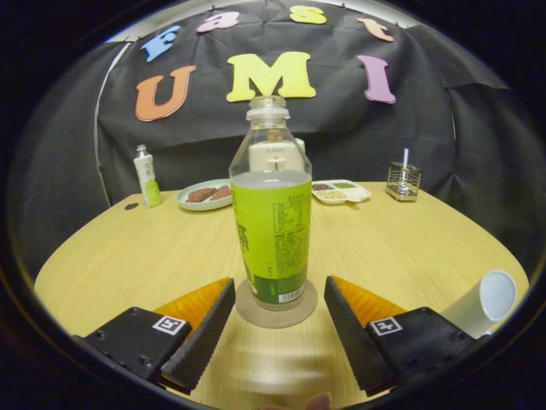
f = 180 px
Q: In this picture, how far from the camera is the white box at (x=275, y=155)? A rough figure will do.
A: It's roughly 11 centimeters from the lens.
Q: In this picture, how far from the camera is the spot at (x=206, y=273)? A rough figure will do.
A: It's roughly 22 centimeters from the lens.
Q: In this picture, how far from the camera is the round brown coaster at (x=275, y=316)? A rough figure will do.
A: It's roughly 15 centimeters from the lens.
